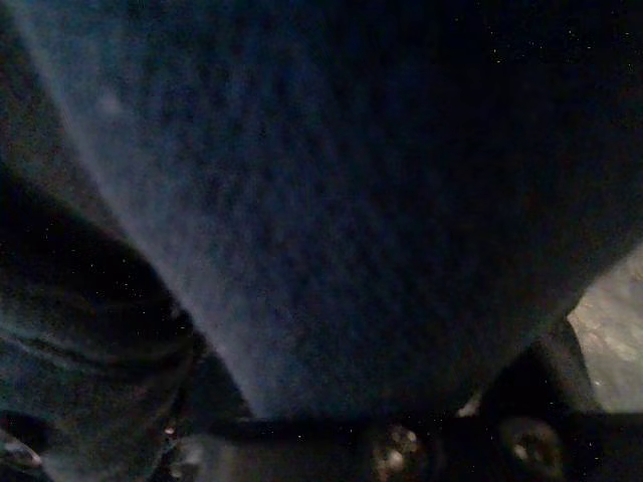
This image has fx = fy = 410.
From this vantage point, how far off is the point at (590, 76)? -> 0.051 m
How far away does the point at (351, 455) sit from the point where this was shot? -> 0.061 m
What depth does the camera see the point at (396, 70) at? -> 0.051 m
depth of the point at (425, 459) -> 0.060 m
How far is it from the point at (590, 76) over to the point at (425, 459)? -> 0.059 m
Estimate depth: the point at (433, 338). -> 0.068 m
